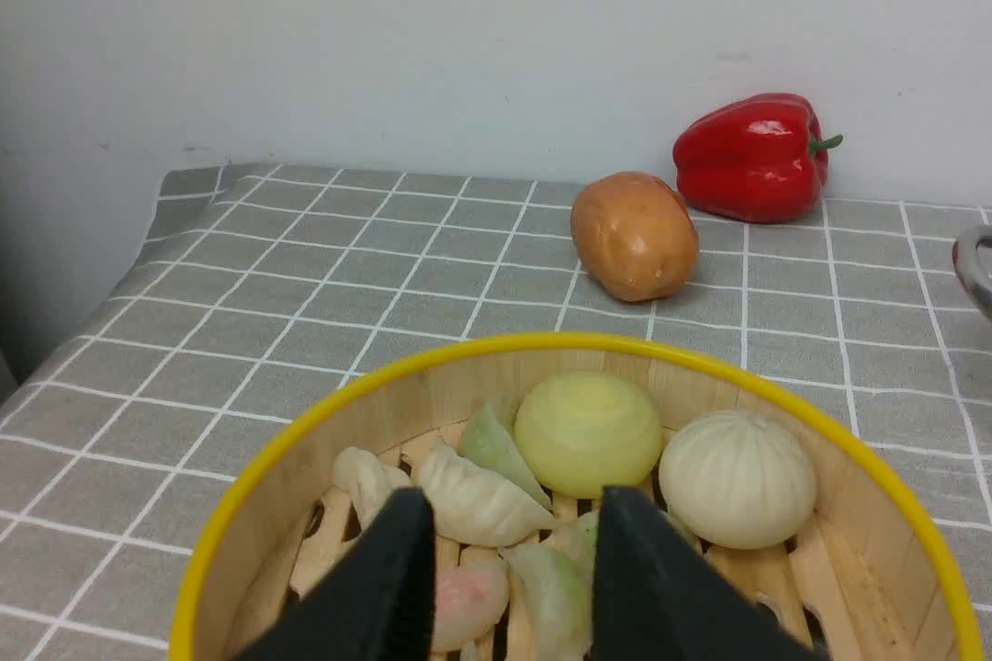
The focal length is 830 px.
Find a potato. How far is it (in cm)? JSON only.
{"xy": [632, 230], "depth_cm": 41.6}
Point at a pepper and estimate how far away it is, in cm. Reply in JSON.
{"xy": [750, 150], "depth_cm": 48.2}
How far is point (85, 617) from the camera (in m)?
0.29
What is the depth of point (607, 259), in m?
0.42
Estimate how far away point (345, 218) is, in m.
0.53
